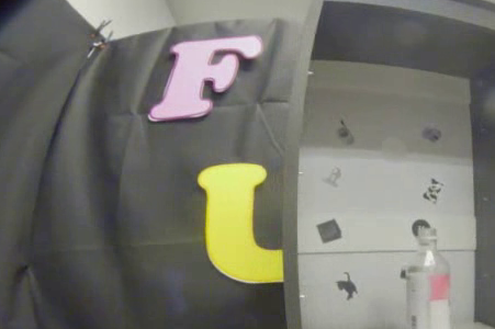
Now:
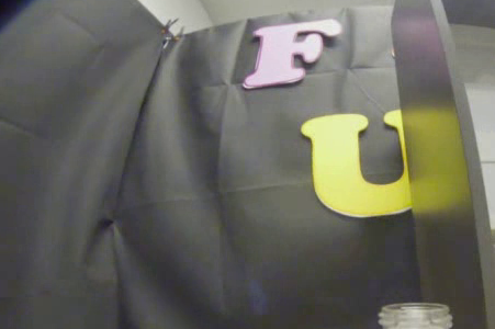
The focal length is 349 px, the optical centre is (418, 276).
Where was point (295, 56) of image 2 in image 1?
[206, 83]
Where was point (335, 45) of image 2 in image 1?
[252, 70]
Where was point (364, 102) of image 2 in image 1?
[267, 147]
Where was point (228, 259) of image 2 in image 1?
[131, 315]
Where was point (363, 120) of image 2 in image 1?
[261, 171]
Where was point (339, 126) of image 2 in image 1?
[236, 178]
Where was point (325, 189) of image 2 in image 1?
[216, 249]
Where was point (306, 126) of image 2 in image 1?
[203, 176]
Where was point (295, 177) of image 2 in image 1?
[189, 233]
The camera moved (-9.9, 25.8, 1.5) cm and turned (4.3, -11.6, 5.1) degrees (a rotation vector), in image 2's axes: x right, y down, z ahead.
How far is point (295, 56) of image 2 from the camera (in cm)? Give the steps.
In image 1: (206, 83)
Lens distortion: too large to triangulate
Depth ~ 80.9 cm
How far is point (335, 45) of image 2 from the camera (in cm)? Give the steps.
In image 1: (252, 70)
Lens distortion: too large to triangulate
Depth ~ 82.6 cm
